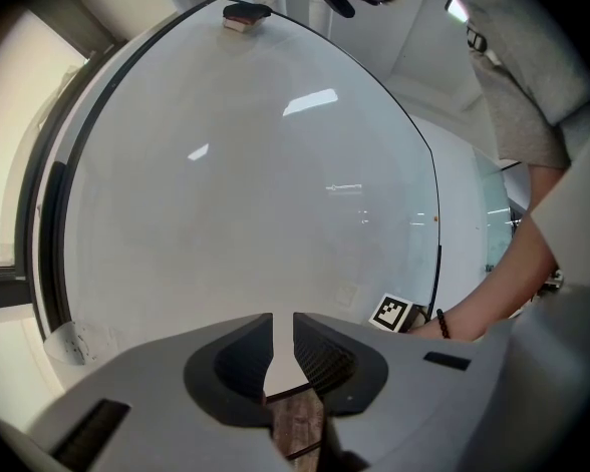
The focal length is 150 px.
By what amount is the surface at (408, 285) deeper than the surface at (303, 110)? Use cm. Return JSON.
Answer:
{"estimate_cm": 20.8}
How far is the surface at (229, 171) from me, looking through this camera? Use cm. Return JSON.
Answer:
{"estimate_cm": 15.8}
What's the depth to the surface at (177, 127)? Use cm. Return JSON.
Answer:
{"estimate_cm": 12.3}
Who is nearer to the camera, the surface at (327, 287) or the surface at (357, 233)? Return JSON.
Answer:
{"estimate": "surface at (327, 287)"}
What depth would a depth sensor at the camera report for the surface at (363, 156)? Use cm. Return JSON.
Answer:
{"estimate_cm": 28.4}
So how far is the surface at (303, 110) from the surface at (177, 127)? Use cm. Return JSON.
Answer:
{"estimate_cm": 19.1}
